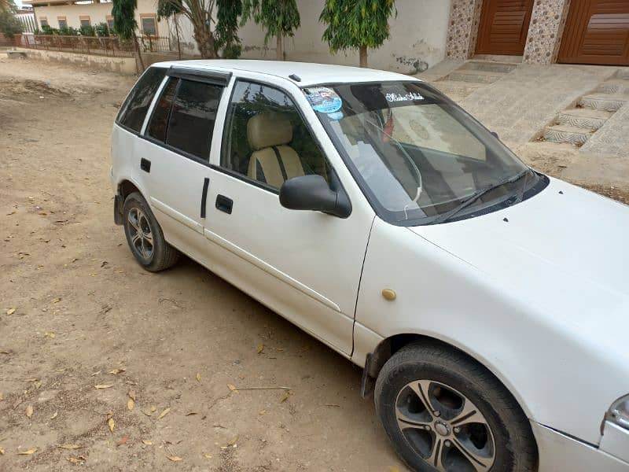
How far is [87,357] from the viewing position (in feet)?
9.87

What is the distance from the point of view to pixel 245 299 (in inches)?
146

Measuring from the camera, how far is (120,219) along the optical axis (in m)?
4.18

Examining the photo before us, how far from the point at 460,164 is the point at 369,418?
1.60m

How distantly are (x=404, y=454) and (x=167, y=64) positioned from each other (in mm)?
3293

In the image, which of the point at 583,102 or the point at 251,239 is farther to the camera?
the point at 583,102

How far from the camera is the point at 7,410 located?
2.56 meters

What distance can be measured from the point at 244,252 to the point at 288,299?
1.41 ft

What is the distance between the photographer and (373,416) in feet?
8.54

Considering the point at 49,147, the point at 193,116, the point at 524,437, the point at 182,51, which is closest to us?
the point at 524,437

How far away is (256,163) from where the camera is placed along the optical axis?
2.76 meters

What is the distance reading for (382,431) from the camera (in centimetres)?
250

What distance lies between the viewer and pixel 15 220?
5102 millimetres

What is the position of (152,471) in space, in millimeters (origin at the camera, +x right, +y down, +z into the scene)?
(-810, 1180, 2230)

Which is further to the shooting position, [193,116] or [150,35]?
[150,35]

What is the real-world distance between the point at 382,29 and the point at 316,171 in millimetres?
8045

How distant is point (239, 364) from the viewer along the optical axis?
117 inches

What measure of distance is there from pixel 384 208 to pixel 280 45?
1242cm

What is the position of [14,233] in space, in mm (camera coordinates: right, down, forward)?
(-3239, -30, 4805)

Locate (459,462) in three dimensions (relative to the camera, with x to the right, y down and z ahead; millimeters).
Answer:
(669, 1045, 2051)

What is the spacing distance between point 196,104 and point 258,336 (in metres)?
1.74

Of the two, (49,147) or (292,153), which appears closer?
(292,153)

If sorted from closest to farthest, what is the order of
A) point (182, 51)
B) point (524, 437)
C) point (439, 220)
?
1. point (524, 437)
2. point (439, 220)
3. point (182, 51)
